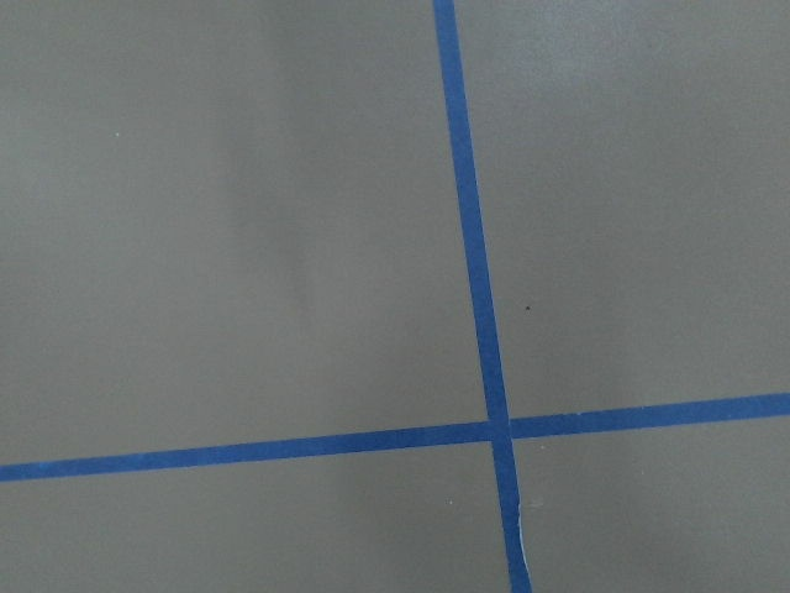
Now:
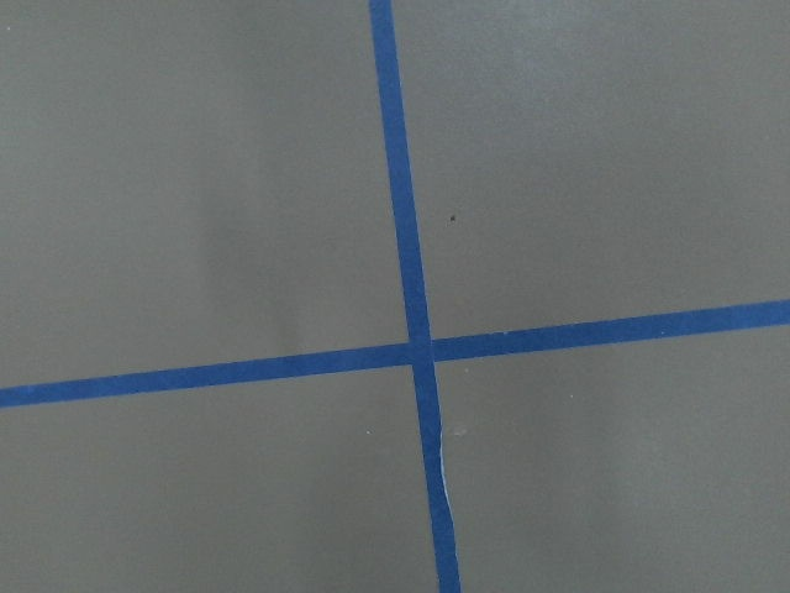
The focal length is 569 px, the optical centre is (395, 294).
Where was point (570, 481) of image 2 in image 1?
[643, 551]
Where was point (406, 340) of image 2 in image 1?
[485, 419]
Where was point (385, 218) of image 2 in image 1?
[464, 306]
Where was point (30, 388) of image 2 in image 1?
[139, 456]
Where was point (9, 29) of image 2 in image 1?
[117, 133]
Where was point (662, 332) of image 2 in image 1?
[729, 416]
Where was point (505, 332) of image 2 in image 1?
[579, 413]
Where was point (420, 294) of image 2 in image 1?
[498, 377]
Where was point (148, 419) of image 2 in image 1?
[247, 486]
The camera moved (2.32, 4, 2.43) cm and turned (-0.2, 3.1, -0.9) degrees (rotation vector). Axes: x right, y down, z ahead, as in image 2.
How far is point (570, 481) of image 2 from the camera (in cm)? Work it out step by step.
In image 1: (643, 551)
Lens distortion: small
With the camera's turn undone = (643, 551) rotated by (0.2, -3.1, 0.9) degrees = (603, 547)
Disparity in y = 547 - 481 = 66 px
Pixels from centre = 547 - 294 = 253 px
Depth = (focal length · move down - pixels from centre · move ahead) / disparity = (569 · 4 - 253 · 2.43) / 66 = (2276 - 614.79) / 66 = 1661.21 / 66 = 25.2 cm
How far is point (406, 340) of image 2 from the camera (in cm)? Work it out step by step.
In image 1: (485, 419)
Lens distortion: small
With the camera's turn undone = (485, 419) rotated by (0.2, -3.1, 0.9) degrees = (452, 417)
Disparity in y = 417 - 340 = 77 px
Pixels from centre = 417 - 294 = 123 px
Depth = (focal length · move down - pixels from centre · move ahead) / disparity = (569 · 4 - 123 · 2.43) / 77 = (2276 - 298.89) / 77 = 1977.11 / 77 = 25.7 cm
